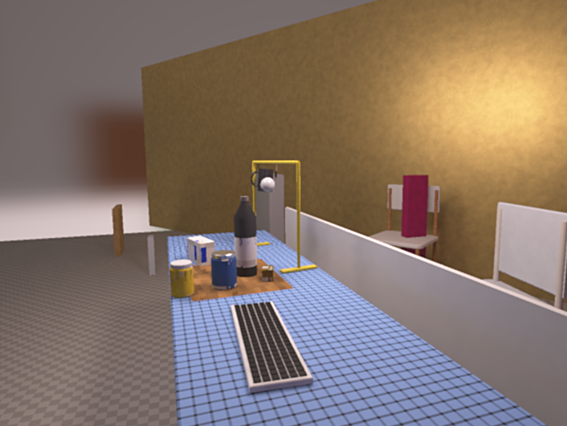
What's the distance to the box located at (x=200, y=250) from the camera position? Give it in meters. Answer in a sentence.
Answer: The image puts the box located at (x=200, y=250) at a depth of 1.63m.
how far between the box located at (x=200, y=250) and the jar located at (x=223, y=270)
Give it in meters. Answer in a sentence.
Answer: As the crow flies, the box located at (x=200, y=250) to the jar located at (x=223, y=270) is 0.35m.
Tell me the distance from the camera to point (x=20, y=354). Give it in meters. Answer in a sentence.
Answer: The z-distance from the camera to point (x=20, y=354) is 2.15m.
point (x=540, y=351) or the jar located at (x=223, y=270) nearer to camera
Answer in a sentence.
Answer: Between point (x=540, y=351) and the jar located at (x=223, y=270), the lens is nearest to point (x=540, y=351).
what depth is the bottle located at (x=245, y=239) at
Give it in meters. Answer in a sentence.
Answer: The distance between the lens and the bottle located at (x=245, y=239) is 1.46m.
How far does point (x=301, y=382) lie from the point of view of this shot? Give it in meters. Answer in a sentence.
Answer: As far as I can tell, point (x=301, y=382) is 0.77m from the camera.
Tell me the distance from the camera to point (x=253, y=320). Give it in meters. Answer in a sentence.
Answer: Point (x=253, y=320) sits 1.05m from the camera.
